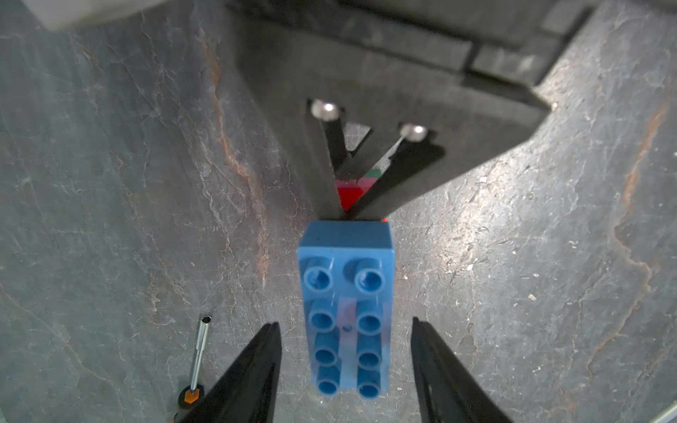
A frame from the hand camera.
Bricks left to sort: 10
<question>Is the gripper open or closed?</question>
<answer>It's open.</answer>
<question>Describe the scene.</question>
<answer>A blue toy brick with round studs sits between two black gripper fingers, above a dark grey stone-like surface with rusty brown veins. A large black angular part fills the top of the view, with a bit of red and green showing through its gap. At the lower left is a thin metallic rod with a black and orange end.</answer>
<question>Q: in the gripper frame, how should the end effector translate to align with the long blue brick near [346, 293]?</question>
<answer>Right by 0.1 centimeters / up by 2.6 centimeters.</answer>
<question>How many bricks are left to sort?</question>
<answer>10 bricks</answer>
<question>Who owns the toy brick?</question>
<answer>I can't tell who owns it from the photo.</answer>
